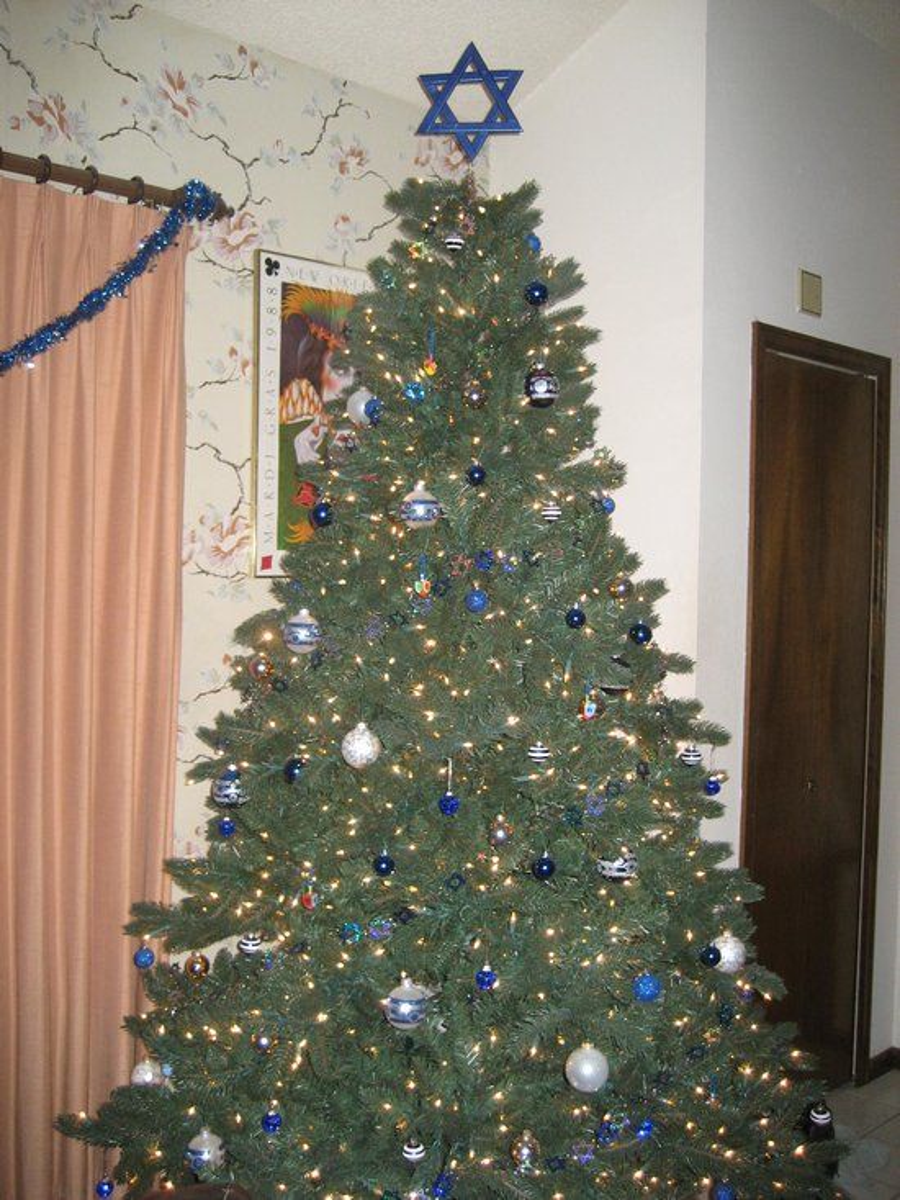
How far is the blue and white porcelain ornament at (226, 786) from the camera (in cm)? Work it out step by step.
Edges: (230, 764), (230, 808)
Actual size ~ 8.4 cm
Size in pixels = 808 - 764 = 44 px
Focal length ~ 860 px
Depth = focal length * actual size / size in pixels = 860 * 8.4 / 44 = 164.2 cm
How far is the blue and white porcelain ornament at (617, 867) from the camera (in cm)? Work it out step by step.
Edges: (596, 866), (637, 866)
Actual size ~ 6.9 cm
Size in pixels = 637 - 596 = 41 px
Depth = focal length * actual size / size in pixels = 860 * 6.9 / 41 = 144.7 cm
